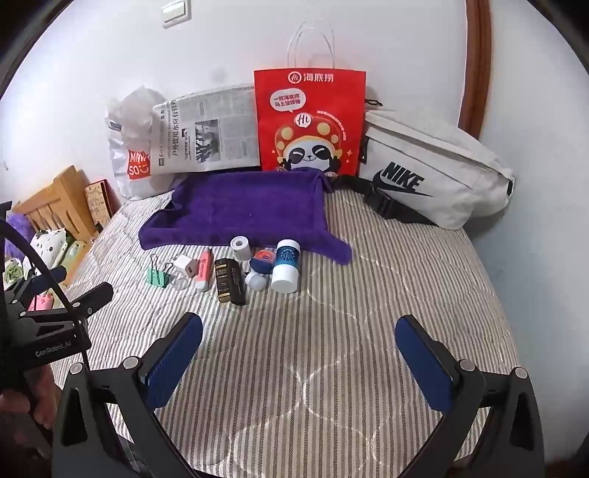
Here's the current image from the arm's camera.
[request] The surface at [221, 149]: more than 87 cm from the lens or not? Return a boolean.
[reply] false
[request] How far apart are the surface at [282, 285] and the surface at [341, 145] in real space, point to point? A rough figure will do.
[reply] 33 cm
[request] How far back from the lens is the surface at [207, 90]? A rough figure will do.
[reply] 39 cm
